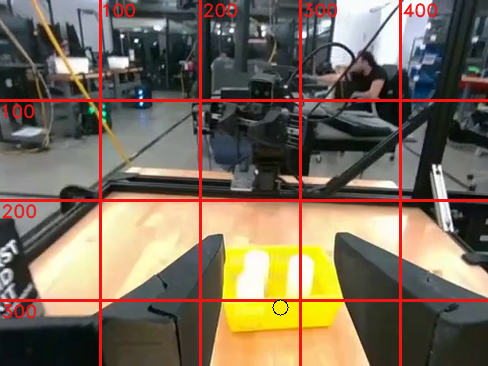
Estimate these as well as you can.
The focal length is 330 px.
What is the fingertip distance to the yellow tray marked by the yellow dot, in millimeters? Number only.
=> 286
